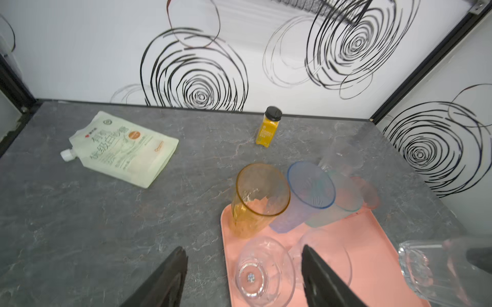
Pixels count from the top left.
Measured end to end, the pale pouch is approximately 8 in.
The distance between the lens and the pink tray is 13 in.
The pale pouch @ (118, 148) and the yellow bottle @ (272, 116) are 14 in apart.
